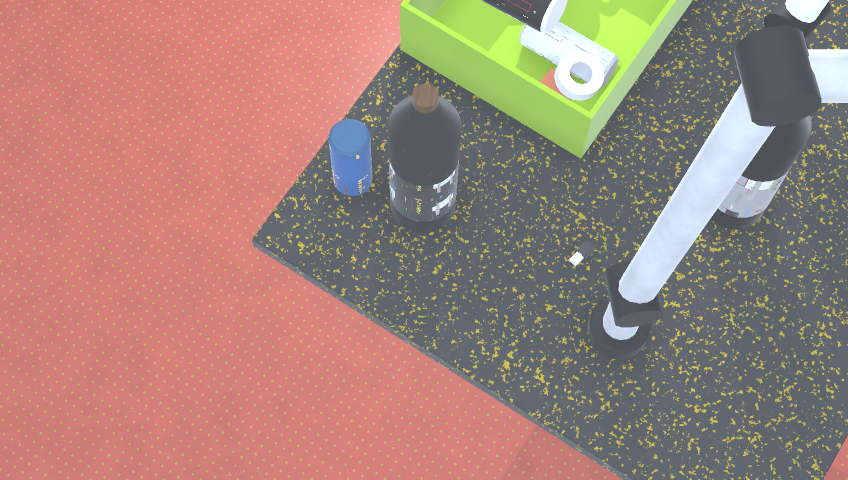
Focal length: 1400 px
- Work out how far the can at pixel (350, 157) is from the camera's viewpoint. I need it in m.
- 1.8 metres
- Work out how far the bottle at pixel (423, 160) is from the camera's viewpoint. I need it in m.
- 1.7 metres
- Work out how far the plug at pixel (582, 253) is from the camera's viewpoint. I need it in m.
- 1.8 metres
